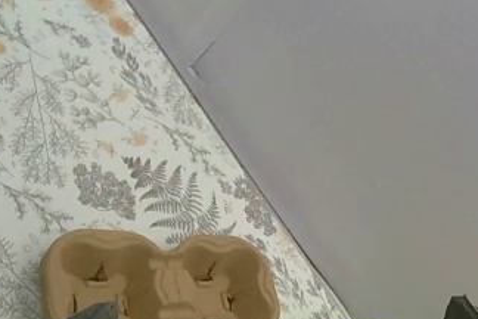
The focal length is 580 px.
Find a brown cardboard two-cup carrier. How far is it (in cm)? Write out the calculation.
Pixel: (205, 290)
Endpoints: (42, 288), (278, 301)
Size in pixels = √((278 − 42)² + (301 − 288)²) = 236 px
Physical size ≈ 21.5 cm
Distance = focal length × physical size / size in pixels = 580 × 21.5 / 236 = 52.8 cm
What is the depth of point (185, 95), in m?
0.708
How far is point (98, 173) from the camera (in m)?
0.582
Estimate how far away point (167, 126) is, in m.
0.669
